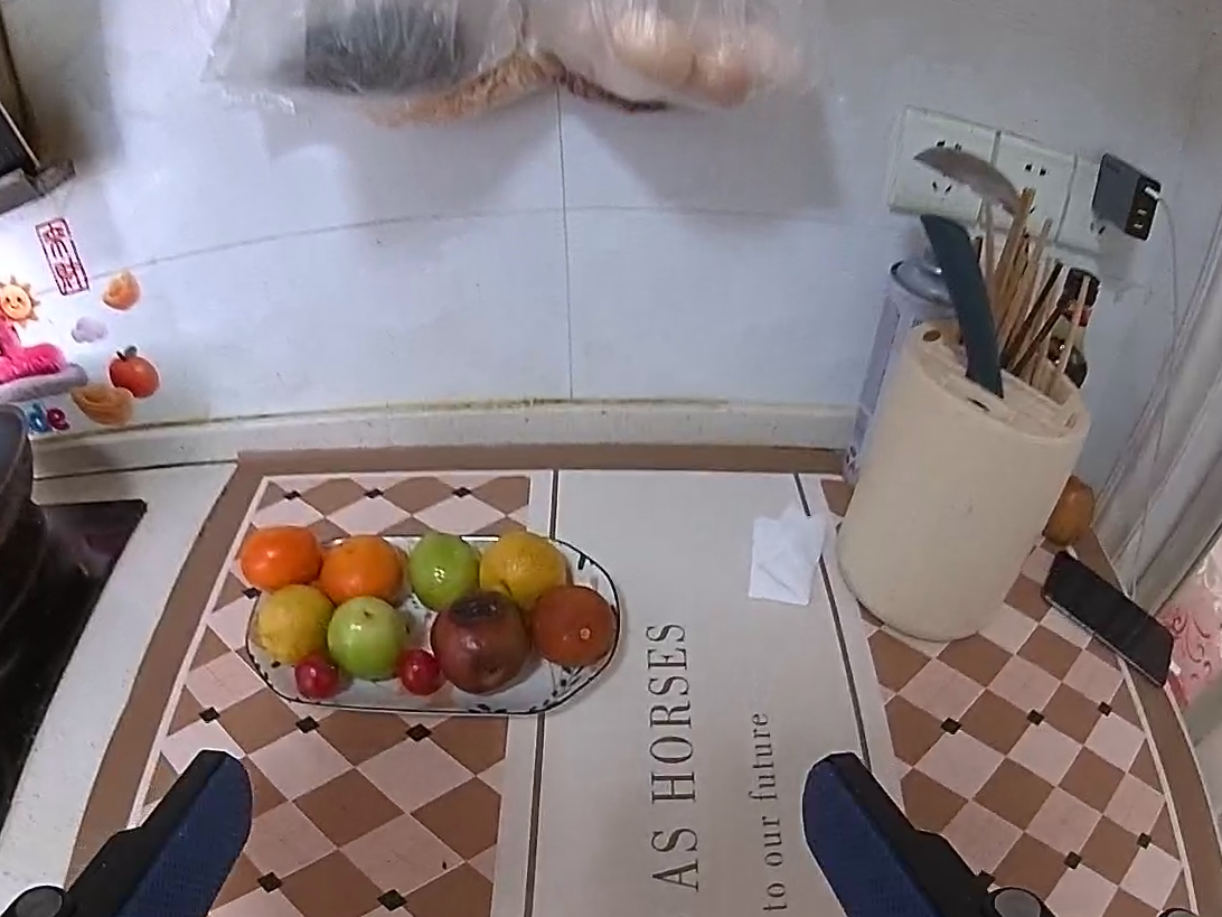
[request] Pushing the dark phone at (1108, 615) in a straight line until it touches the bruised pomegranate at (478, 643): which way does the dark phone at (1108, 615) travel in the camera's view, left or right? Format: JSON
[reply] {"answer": "left"}
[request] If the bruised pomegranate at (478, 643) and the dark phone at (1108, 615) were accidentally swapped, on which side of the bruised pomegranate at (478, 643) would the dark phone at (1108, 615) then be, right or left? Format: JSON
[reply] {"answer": "left"}
